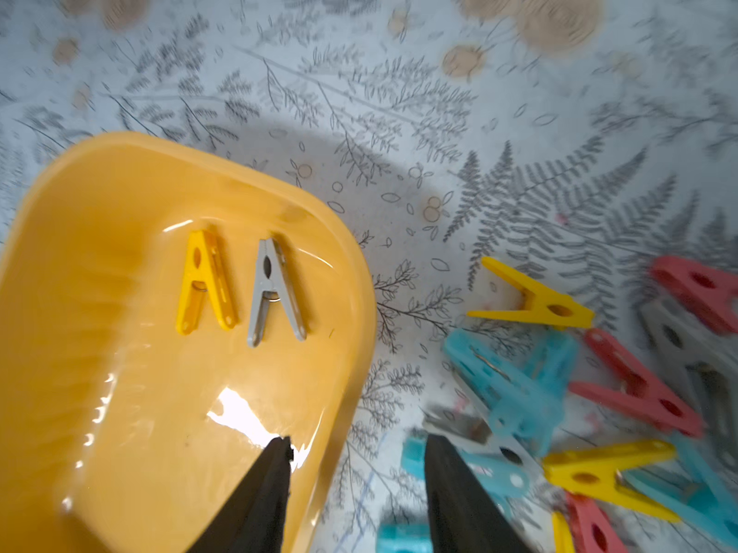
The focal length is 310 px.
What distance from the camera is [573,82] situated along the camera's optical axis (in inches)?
6.83

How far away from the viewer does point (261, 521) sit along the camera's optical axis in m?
0.068

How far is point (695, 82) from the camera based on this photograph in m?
0.167

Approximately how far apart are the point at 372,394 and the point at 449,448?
0.086 m

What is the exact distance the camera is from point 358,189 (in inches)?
7.15

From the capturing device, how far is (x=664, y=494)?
14.3 cm

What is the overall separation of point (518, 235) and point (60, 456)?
11.24 inches

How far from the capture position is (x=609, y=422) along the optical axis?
0.158 meters

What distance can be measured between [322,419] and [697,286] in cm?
18.9

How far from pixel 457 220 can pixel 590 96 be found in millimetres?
94

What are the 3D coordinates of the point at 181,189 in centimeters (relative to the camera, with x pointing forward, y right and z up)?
(17.0, -10.5, 4.5)

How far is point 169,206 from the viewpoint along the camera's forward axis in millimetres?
179

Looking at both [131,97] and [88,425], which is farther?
[131,97]

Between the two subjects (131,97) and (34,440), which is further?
(131,97)

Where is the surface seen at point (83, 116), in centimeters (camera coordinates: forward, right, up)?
(21.0, -20.1, 10.5)

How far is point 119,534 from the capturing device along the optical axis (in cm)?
17.7
